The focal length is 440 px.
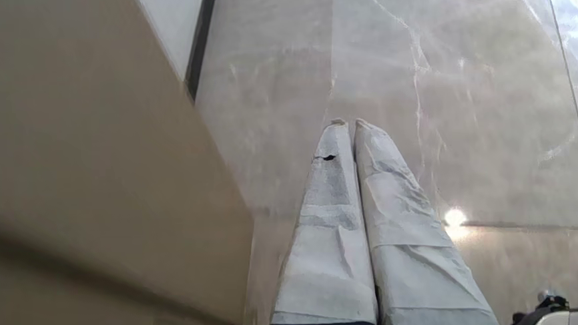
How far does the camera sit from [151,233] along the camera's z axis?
1.146 ft

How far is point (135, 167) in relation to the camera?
32.1 cm

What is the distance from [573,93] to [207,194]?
76.9 centimetres

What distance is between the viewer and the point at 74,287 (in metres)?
0.26

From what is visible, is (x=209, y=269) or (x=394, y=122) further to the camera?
(x=394, y=122)

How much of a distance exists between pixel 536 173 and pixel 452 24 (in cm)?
37.7

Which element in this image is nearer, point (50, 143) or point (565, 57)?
point (50, 143)

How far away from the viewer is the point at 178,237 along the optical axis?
16.14 inches

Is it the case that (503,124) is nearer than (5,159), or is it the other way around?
(5,159)

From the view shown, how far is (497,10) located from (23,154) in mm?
1004

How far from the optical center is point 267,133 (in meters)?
0.86

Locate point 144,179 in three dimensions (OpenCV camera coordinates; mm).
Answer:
(-110, 13, 337)

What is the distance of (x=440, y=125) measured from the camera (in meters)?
0.83

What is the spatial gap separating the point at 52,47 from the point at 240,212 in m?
0.46

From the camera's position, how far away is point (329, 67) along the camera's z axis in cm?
91.2

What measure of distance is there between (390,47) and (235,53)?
1.097ft

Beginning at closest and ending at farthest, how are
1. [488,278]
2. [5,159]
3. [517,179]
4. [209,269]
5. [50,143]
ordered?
[5,159]
[50,143]
[209,269]
[488,278]
[517,179]

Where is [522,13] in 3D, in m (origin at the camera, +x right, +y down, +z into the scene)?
(0.522, -0.333, 0.936)

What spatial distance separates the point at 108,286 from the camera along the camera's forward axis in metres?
0.30

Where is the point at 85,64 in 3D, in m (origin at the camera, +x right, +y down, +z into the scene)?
(-0.117, -0.057, 0.256)

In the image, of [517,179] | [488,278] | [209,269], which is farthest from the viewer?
[517,179]

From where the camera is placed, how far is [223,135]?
33.92 inches

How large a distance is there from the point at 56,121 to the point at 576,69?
97.2 centimetres
